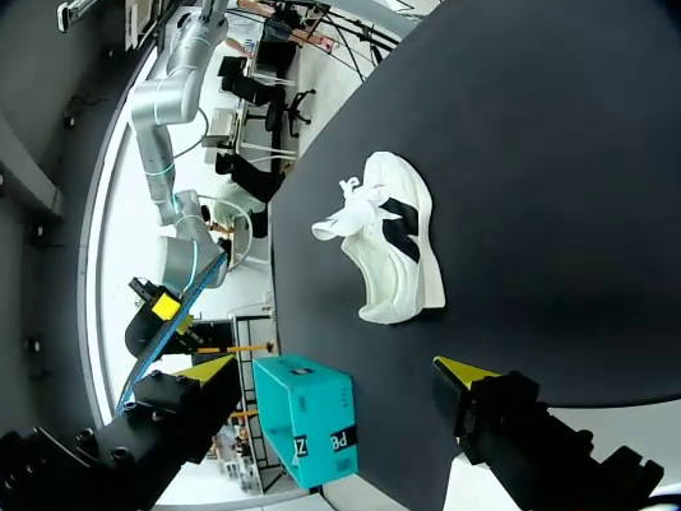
> Assess if pixel x=221, y=103 is at a larger distance from the camera than the sneaker seen at x=393, y=245. Write 1 for yes and 0 for no.
1
> Which is closer: pixel x=332, y=86, pixel x=361, y=87? Tell me briefly.
Pixel x=361, y=87 is nearer the lens.
> Estimate the distance from the camera to pixel x=285, y=66. Measure in cm. Roughly is fine. Tell me briefly.
The depth is 386 centimeters.
> Does the camera see pixel x=421, y=463 at a greater distance than pixel x=485, y=121? Write 1 for yes and 0 for no.
1
> Depth reading at pixel x=353, y=249? Measure in cm. Roughly is fine. Tell me briefly.
40 centimeters.
> How far apart are the sneaker seen at x=393, y=245 and pixel x=353, y=249 in real space, point to point? Measure in cm. Roughly is fine. Tell me briefly.
Somewhere around 6 centimeters.
